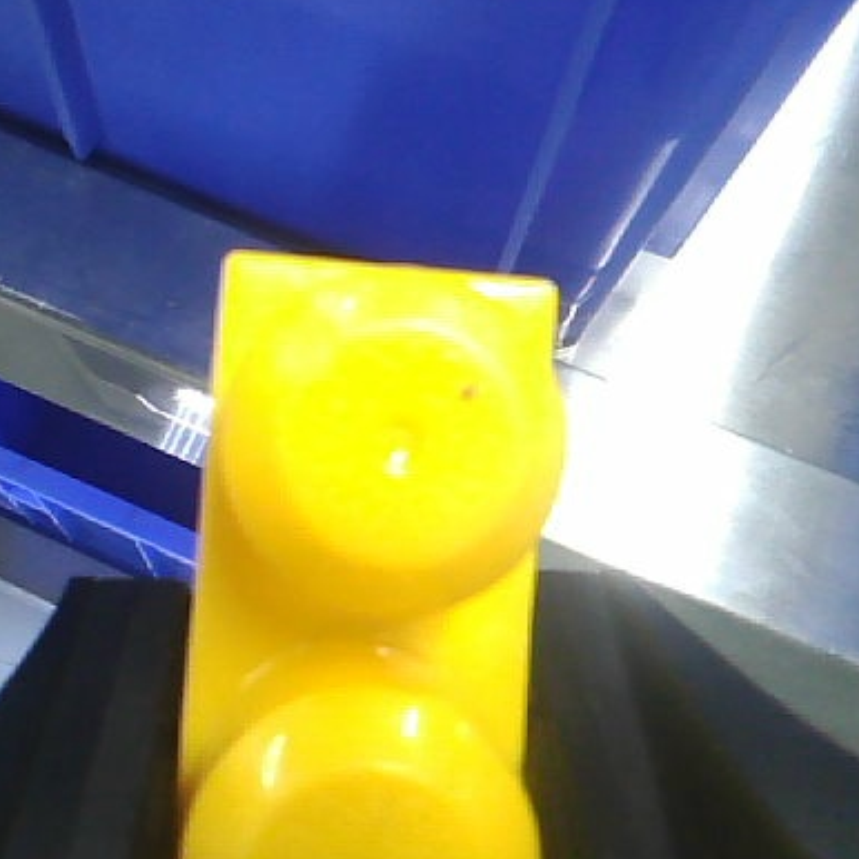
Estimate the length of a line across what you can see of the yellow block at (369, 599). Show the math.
True size ≈ 3.0 cm
Opposite edges: (194, 590), (532, 608)
Size in the image = √((532 − 194)² + (608 − 590)²) = 338 px
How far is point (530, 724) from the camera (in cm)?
9.6
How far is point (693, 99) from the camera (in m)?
0.178
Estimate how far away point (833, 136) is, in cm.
30.3
